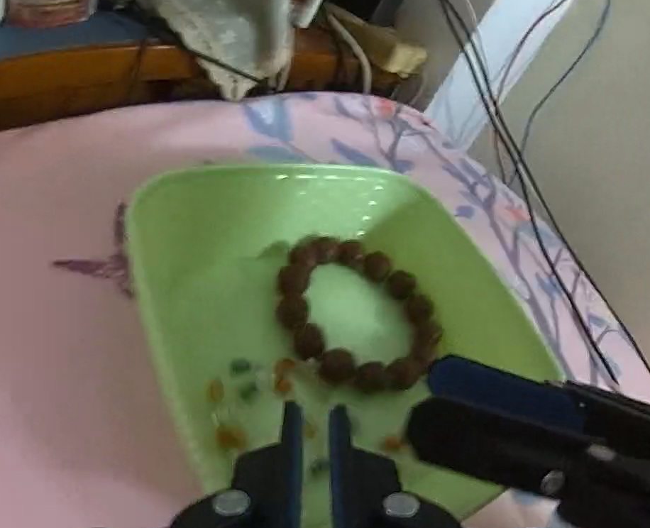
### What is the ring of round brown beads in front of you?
It looks like a beaded bracelet.

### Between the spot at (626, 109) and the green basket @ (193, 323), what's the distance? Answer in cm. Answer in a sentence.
The segment joining the spot at (626, 109) and the green basket @ (193, 323) has a length of 51.0 cm.

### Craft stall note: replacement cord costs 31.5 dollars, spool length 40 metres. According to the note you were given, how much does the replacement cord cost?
31.5 dollars

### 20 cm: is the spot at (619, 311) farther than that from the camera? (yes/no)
yes

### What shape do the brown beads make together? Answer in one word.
Circle

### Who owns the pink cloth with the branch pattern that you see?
I can't tell who owns it from the photo.

